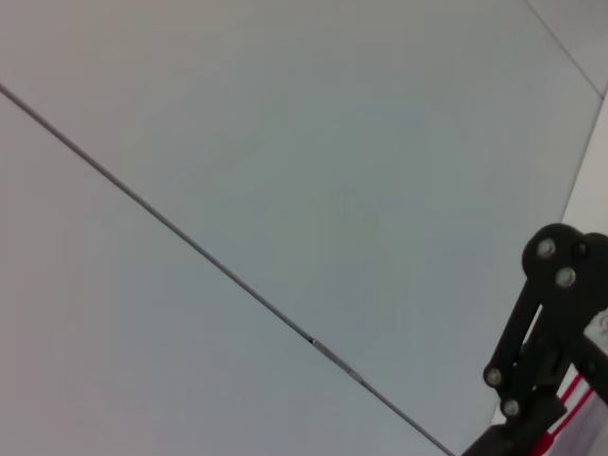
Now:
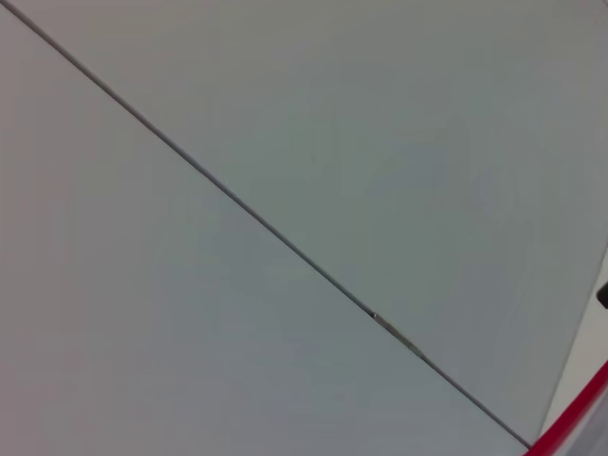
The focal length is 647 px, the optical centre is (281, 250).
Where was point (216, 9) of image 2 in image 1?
[148, 29]
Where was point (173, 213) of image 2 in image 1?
[101, 240]
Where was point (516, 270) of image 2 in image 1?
[456, 291]
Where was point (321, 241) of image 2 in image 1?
[258, 266]
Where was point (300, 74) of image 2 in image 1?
[237, 96]
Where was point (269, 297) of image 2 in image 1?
[204, 326]
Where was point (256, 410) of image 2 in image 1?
[189, 444]
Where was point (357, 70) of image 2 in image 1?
[295, 93]
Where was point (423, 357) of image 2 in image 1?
[363, 382]
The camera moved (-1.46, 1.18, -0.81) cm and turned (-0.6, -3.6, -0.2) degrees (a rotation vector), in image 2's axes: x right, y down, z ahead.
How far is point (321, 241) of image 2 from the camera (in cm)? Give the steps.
Match in image 1: (258, 266)
Lens distortion: small
Without the rotation = (258, 266) rotated by (0.6, 3.6, 0.2) degrees = (299, 259)
Parallax in x = 299 - 321 = -22 px
Pixels from centre = 299 - 281 = 18 px
Depth = (focal length * move right - pixels from centre * move ahead) / parallax = (647 * (-1.46) - 18 * (-0.81)) / (-22) = (-944.62 - (-14.58)) / (-22) = -930.04 / (-22) = 42.3 cm
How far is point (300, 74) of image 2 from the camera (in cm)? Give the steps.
Match in image 1: (237, 96)
Lens distortion: small
Without the rotation = (237, 96) rotated by (0.6, 3.6, 0.2) degrees = (278, 89)
Parallax in x = 278 - 300 = -22 px
Pixels from centre = 278 - 281 = -3 px
Depth = (focal length * move right - pixels from centre * move ahead) / parallax = (647 * (-1.46) - (-3) * (-0.81)) / (-22) = (-944.62 - 2.43) / (-22) = -947.05 / (-22) = 43.0 cm
